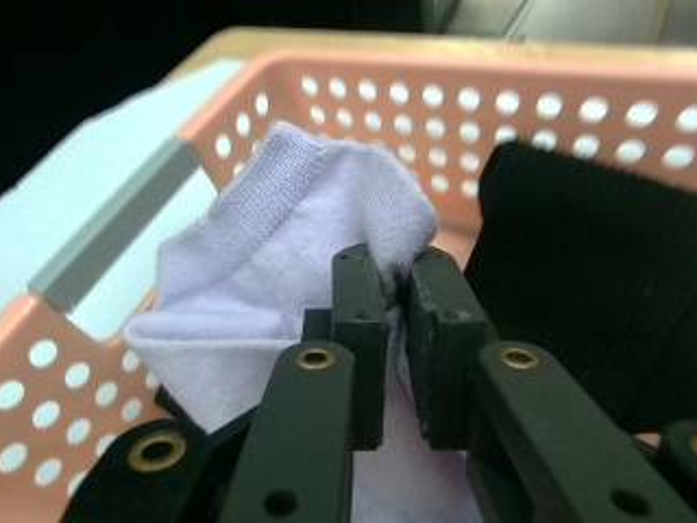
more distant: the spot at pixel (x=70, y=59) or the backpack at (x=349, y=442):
no backpack visible
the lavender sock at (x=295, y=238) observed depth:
13.6cm
